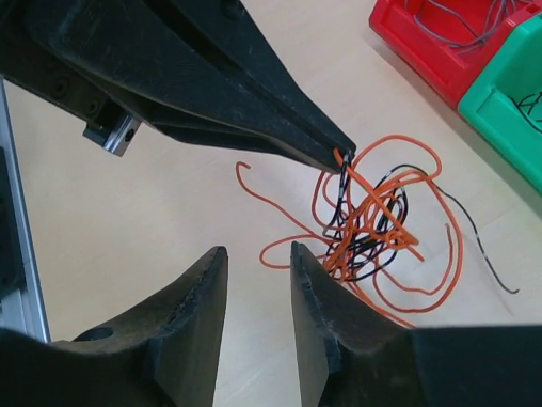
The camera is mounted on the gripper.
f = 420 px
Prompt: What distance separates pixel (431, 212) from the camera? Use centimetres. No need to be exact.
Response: Maybe 31 centimetres.

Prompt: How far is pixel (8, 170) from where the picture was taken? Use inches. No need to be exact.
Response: Roughly 18 inches from the viewpoint.

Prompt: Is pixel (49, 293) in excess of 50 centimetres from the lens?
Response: no

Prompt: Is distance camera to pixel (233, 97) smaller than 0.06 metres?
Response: no

